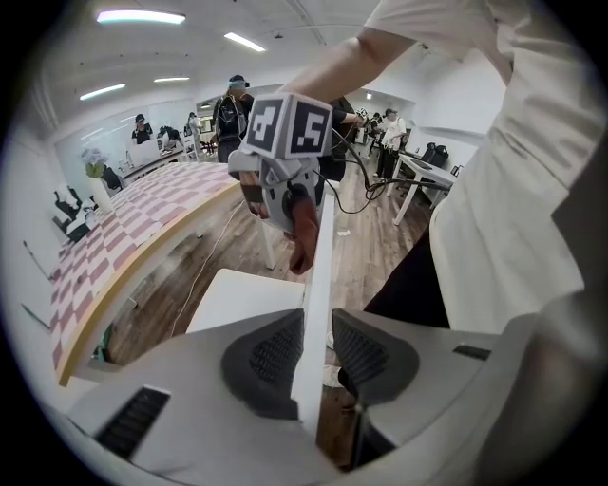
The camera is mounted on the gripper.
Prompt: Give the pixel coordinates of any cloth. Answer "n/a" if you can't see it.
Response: (x=305, y=233)

